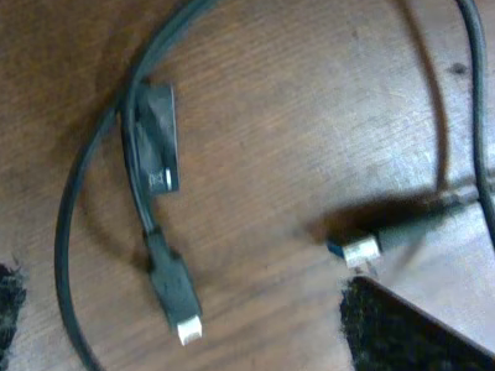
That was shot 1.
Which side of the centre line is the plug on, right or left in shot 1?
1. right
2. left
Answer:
2
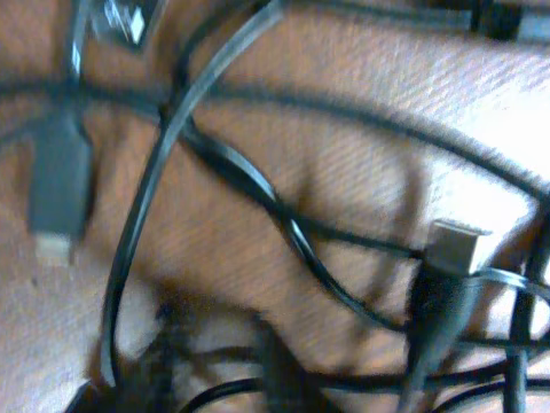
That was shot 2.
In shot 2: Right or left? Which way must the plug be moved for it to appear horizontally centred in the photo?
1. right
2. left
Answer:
2
